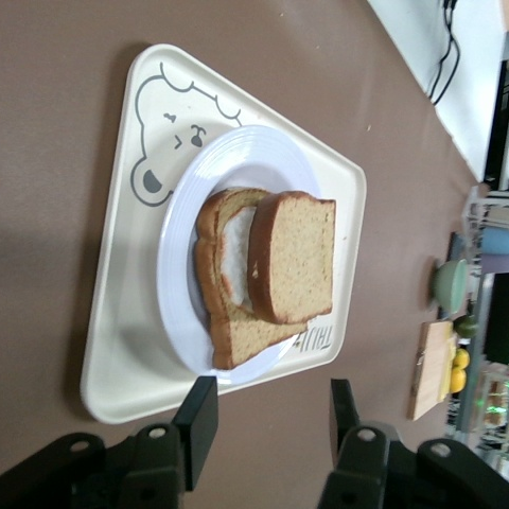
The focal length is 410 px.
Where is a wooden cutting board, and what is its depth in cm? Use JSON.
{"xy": [434, 357], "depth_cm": 104.9}
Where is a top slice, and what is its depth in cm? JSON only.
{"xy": [290, 267], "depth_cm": 33.1}
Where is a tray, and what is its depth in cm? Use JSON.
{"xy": [179, 105], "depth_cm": 30.8}
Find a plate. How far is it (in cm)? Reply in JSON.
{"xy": [251, 156], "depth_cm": 33.9}
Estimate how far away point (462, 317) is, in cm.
116.8
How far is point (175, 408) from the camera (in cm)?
34.9
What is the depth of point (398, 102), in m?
0.669
